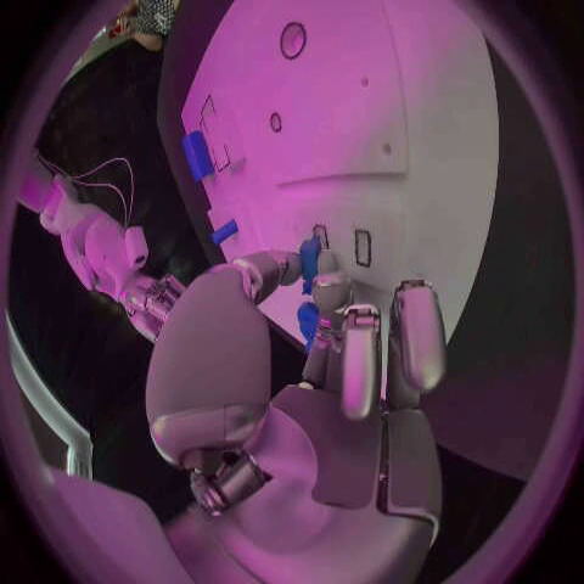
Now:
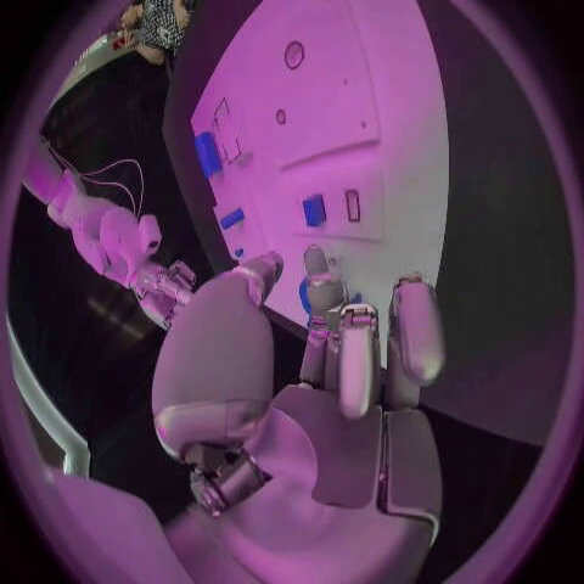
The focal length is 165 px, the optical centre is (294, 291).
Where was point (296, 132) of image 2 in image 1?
[295, 144]
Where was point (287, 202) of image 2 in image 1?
[285, 225]
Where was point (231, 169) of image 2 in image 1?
[223, 177]
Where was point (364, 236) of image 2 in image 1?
[373, 284]
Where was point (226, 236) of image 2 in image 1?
[222, 243]
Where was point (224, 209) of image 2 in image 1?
[217, 219]
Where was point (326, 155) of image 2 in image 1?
[334, 178]
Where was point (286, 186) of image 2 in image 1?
[283, 207]
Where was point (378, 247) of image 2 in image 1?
[389, 296]
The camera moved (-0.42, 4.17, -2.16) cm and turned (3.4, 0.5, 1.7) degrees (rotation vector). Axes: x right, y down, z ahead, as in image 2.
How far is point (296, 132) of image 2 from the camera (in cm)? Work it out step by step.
Match in image 1: (295, 144)
Lens distortion: too large to triangulate
Depth by eye ≈ 13.0 cm
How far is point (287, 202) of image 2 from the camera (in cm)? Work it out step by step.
Match in image 1: (285, 225)
Lens distortion: too large to triangulate
Depth by eye ≈ 18.6 cm
